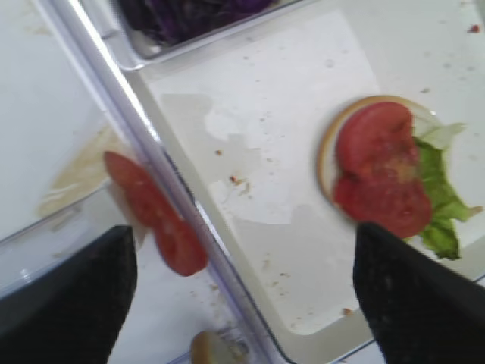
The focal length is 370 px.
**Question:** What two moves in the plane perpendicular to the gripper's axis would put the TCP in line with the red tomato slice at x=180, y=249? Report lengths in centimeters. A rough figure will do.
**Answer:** 4 left and 6 down

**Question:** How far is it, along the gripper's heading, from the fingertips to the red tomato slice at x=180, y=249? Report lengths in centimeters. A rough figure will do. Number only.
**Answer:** 8

